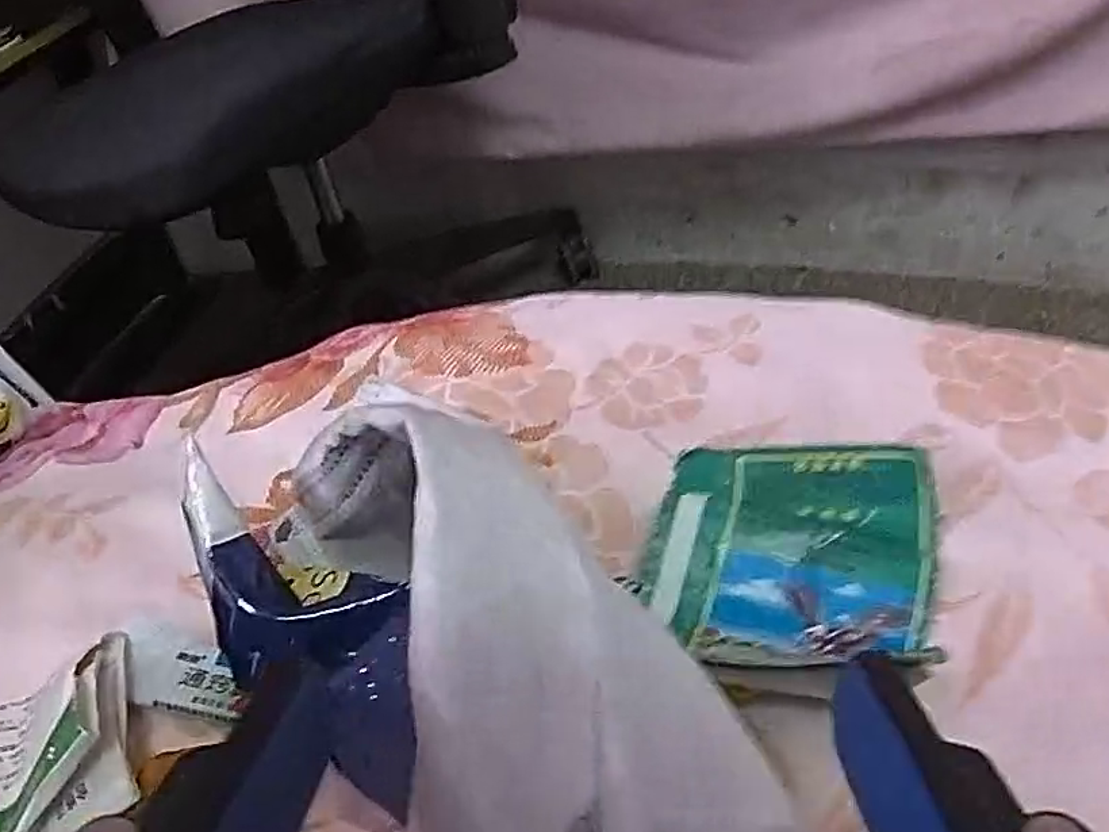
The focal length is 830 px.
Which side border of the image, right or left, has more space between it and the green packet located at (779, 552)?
left
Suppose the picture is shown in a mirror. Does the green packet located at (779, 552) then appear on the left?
yes
